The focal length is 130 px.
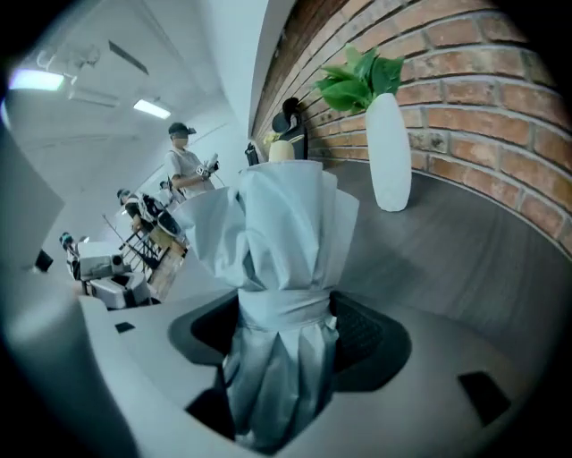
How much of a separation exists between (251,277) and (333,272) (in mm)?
48

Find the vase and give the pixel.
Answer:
(388, 153)

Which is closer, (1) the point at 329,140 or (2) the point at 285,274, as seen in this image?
(2) the point at 285,274

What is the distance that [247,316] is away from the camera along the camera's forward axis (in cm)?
7.0

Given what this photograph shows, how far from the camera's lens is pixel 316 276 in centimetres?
7.2

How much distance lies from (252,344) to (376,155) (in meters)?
0.302

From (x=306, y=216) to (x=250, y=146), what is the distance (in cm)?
386.1

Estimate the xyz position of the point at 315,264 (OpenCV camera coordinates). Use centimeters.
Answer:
(1.5, 2.1, 7.0)

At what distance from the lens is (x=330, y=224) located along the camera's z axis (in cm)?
7.4

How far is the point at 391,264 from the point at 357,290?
63 mm

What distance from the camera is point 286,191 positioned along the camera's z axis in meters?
0.066

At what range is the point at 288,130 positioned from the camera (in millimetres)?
713

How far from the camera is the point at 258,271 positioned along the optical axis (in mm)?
67

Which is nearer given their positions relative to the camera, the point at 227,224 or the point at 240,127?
the point at 227,224

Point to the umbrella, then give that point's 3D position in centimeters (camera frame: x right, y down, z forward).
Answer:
(284, 241), at (-0.1, 0.8, 6.9)

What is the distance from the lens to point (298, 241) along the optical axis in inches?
2.76

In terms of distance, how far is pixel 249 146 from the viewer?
3221 mm

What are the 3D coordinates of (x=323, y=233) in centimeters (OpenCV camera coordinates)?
(2.0, 0.4, 7.3)
